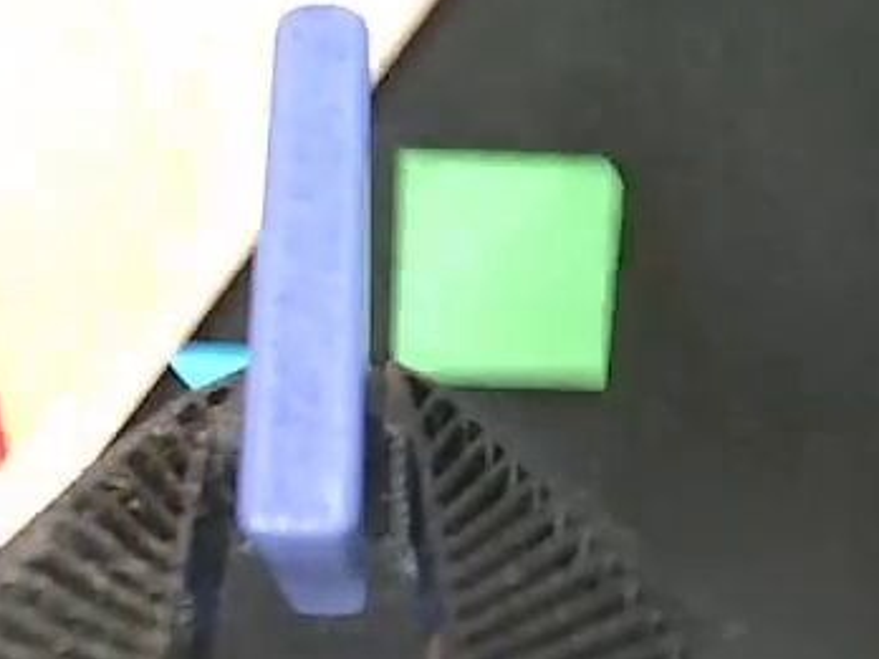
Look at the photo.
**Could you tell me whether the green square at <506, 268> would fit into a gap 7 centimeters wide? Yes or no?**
Yes.

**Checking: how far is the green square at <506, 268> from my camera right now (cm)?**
Approximately 19.1 centimeters.

